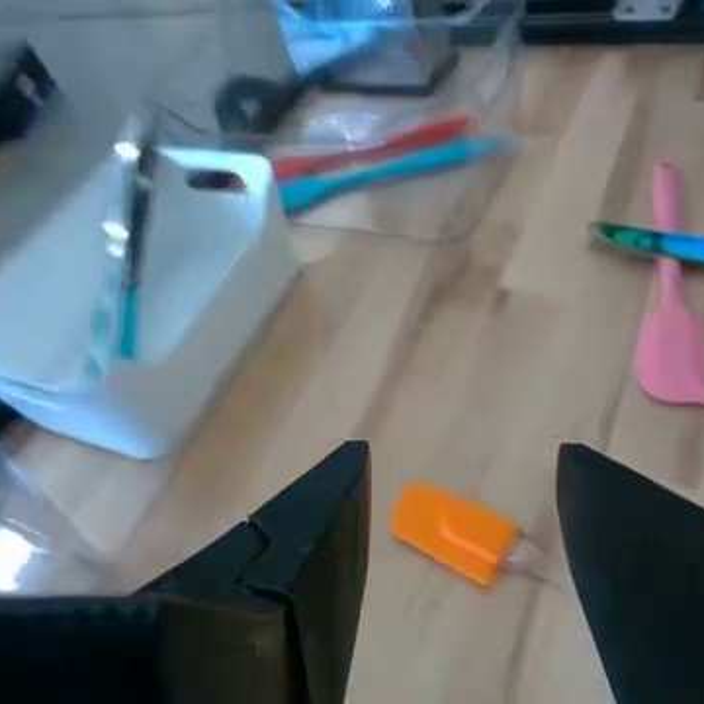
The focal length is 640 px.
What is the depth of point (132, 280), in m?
0.407
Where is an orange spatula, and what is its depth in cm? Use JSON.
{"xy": [452, 532], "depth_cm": 29.7}
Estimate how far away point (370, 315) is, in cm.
41.1
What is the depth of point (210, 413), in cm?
38.5
